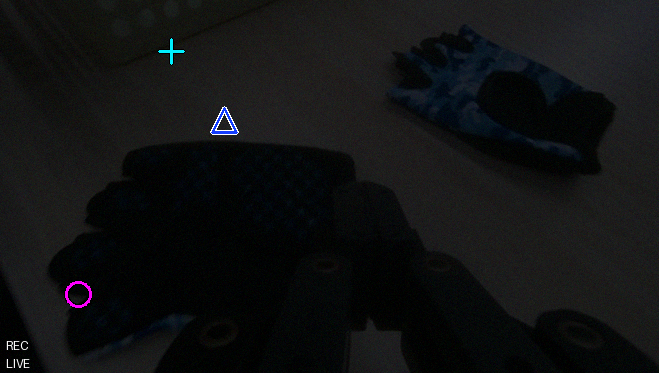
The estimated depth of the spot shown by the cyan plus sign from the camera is 21.0 cm.
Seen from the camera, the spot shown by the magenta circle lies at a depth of 13.0 cm.
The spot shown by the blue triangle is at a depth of 18.5 cm.
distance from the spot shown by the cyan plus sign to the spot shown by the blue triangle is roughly 6.8 cm
